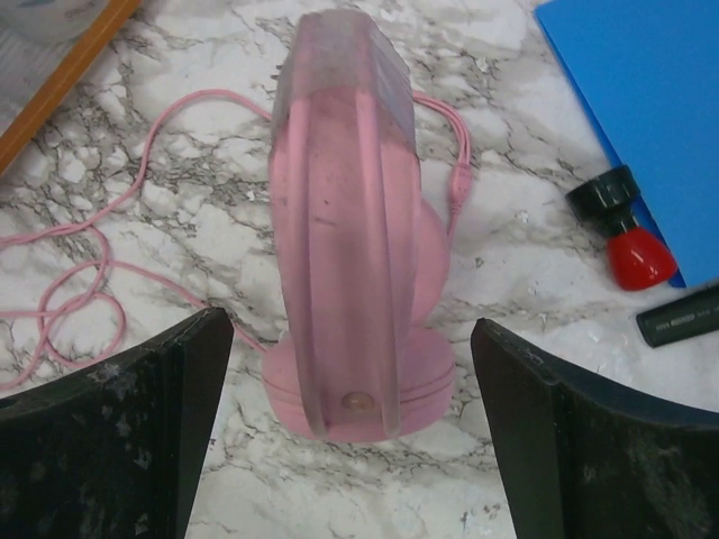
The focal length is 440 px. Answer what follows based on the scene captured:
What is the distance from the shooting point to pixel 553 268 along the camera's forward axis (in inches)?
12.14

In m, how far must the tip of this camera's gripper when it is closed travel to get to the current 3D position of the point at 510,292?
0.197

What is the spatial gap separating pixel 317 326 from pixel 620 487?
98 millimetres

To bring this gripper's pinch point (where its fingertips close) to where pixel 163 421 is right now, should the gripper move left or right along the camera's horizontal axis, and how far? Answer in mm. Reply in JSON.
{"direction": "left", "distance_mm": 41}

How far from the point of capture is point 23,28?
1.241 feet

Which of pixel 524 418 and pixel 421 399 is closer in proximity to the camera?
pixel 524 418

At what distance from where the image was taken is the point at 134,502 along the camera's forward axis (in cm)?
9.0

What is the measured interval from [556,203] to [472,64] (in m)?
0.124

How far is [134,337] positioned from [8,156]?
194mm

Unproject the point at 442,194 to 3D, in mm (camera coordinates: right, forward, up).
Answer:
(59, 328, 58)

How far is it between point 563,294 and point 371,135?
0.232m

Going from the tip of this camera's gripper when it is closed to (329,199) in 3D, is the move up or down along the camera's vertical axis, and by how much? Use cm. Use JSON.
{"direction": "up", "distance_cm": 4.1}

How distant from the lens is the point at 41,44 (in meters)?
0.404

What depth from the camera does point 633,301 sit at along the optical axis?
297 mm

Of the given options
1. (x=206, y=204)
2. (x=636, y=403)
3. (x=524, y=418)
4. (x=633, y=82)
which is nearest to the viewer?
(x=636, y=403)

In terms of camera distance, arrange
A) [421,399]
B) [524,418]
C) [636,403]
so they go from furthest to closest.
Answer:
[421,399]
[524,418]
[636,403]

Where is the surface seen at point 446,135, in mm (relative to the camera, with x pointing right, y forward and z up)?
(63, 332, 104)

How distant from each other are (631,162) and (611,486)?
28.8 centimetres

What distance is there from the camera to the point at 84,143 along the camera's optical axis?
0.389 m

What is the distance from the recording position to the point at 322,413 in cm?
16.6

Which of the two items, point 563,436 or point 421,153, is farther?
point 421,153

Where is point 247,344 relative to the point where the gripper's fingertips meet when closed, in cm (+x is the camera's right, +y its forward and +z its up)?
(-8.4, 19.4, -3.6)

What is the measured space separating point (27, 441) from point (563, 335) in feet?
1.000

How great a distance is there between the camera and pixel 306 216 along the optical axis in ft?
0.431

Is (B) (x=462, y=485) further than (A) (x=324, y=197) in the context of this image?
Yes

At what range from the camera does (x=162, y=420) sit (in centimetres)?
10.2

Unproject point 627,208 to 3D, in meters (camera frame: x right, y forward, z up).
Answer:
(0.167, 0.275, 0.041)
